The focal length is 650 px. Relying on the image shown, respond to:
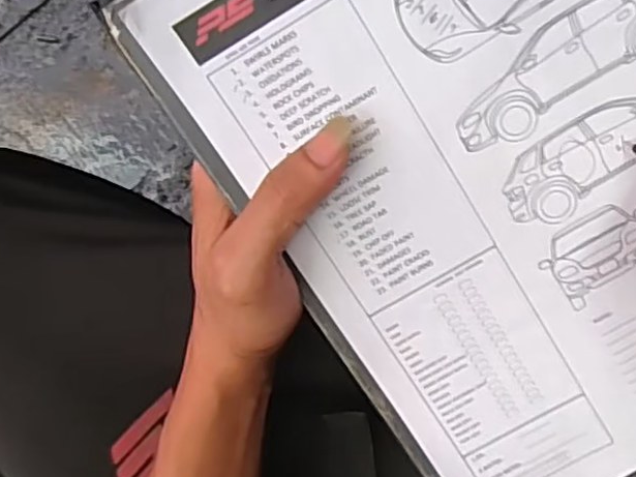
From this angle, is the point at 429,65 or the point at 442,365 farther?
the point at 442,365

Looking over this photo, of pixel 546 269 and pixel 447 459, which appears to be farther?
pixel 447 459

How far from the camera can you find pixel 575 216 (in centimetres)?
27.2

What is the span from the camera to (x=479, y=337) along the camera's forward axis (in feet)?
0.969

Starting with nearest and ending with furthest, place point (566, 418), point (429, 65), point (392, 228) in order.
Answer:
point (429, 65) → point (392, 228) → point (566, 418)

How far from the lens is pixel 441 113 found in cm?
25.9

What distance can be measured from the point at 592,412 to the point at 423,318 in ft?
0.302

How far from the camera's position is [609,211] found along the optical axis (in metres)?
0.271

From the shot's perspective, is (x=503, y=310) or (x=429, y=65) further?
(x=503, y=310)

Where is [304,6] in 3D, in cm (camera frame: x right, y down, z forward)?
(-0.5, -9.2, 24.9)

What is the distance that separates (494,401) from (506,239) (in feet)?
0.261

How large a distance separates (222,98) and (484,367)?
6.58 inches

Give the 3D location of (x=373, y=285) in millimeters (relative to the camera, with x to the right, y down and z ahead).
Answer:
(26, 19, 289)

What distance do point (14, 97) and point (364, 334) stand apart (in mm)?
551

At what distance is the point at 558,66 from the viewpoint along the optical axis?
0.249 m

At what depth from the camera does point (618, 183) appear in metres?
0.266

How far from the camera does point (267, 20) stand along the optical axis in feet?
0.826

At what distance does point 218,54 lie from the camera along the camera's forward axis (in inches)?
10.12

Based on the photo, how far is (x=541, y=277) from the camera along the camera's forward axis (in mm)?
283

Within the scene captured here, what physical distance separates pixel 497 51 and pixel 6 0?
1.992 feet

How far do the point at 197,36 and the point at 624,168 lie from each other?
185mm

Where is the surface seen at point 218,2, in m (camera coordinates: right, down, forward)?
(-0.038, -0.093, 0.249)

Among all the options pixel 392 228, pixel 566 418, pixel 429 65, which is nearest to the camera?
pixel 429 65
